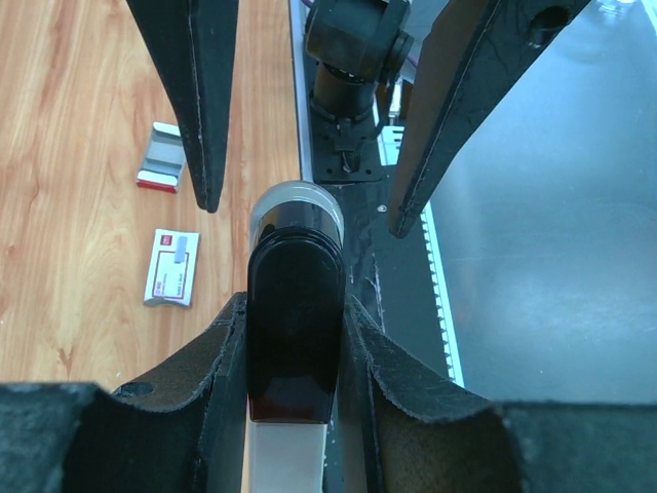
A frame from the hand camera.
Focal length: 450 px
Q: check: width of the small red-and-white flat box at column 171, row 267 < 0.81 inches? Return JSON.
A: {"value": false}
Q: Whats the length of the small red-and-white flat box at column 171, row 267
I need it in inches. Return JSON.
A: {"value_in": 2.5}
Q: What distance separates the small red-and-white flat box at column 171, row 267 from the camera in inches? Return JSON.
A: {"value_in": 15.2}
